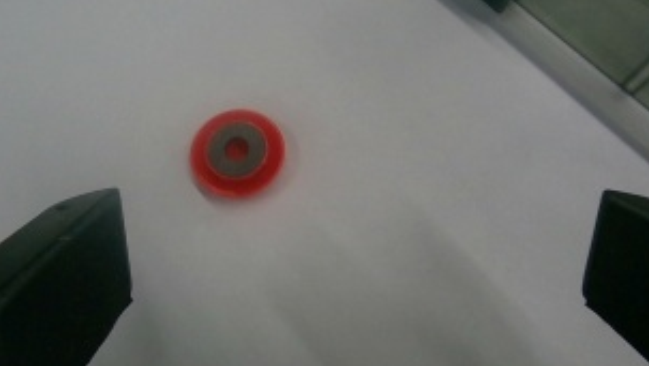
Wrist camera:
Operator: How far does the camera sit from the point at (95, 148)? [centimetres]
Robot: About 15.0 cm from the camera.
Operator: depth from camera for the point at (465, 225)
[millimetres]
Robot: The point at (465, 225) sits about 139 mm away.
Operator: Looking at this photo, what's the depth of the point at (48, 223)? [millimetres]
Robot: Its depth is about 74 mm.
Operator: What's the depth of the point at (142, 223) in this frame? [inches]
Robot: It's about 5.6 in away.
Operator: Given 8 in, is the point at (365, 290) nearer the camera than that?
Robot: Yep
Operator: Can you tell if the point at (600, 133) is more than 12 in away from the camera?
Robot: Nope
